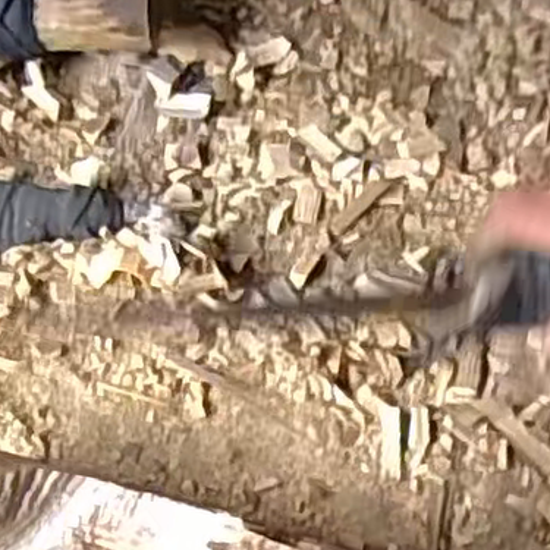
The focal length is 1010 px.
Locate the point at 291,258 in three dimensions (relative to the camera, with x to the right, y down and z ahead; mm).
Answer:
(8, -8, 555)

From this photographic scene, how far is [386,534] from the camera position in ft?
1.655

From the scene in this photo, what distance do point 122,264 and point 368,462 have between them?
16.4cm

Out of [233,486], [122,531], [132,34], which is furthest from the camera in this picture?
[132,34]

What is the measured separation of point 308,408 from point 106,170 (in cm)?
16.7

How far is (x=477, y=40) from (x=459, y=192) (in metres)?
0.095

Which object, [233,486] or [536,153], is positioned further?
[536,153]

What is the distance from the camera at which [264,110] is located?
58.7cm

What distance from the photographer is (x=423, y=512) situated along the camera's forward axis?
51.0cm

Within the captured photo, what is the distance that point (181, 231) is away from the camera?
0.543 m

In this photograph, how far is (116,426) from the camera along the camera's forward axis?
1.682ft

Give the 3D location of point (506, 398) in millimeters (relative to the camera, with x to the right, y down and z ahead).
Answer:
(118, 64, 535)

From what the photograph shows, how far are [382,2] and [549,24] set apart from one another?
0.093 m

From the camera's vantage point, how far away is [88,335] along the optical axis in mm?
528

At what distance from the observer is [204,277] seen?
1.735 ft

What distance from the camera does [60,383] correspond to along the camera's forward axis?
51.8cm

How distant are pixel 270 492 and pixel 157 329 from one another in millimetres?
103

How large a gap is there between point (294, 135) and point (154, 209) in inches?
3.65

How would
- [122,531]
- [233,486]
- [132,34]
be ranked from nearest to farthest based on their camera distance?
[122,531]
[233,486]
[132,34]

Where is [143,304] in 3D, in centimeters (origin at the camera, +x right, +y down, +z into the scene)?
(-7.0, 1.5, 53.5)

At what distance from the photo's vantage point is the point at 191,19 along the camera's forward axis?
0.607 metres

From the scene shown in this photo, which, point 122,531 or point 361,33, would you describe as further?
point 361,33

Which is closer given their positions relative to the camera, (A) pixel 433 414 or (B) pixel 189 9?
(A) pixel 433 414
